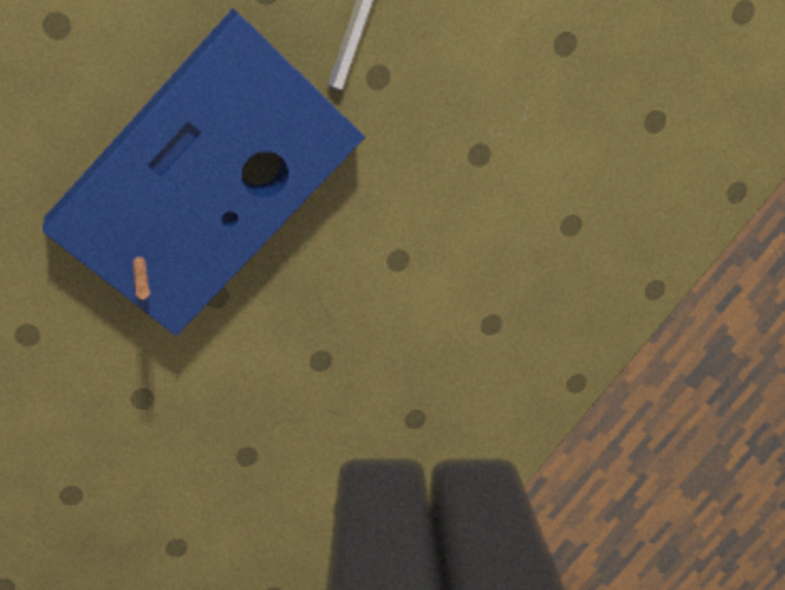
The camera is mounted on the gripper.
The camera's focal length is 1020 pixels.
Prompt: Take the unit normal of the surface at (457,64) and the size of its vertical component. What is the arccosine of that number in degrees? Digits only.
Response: 0

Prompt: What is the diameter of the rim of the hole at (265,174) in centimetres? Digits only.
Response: 2

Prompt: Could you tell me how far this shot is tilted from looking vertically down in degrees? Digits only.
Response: 27

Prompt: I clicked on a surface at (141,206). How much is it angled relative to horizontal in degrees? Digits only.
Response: 0

